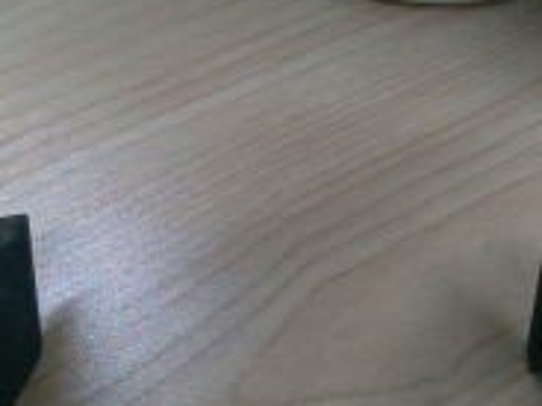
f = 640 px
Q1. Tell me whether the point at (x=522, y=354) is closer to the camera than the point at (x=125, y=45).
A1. yes

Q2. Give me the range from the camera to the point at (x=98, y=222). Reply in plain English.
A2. 11.1 cm, roughly.

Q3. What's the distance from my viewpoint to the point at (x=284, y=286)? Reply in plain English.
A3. The camera is 10.8 cm from the point at (x=284, y=286).

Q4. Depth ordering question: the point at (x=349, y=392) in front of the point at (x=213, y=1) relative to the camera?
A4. yes

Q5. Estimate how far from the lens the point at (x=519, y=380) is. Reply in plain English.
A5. Roughly 10.3 cm from the viewpoint.

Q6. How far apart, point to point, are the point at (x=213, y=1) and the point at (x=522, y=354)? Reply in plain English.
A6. That's roughly 9.4 cm.

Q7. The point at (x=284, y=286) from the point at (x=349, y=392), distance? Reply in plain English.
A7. It comes to 2.0 cm.

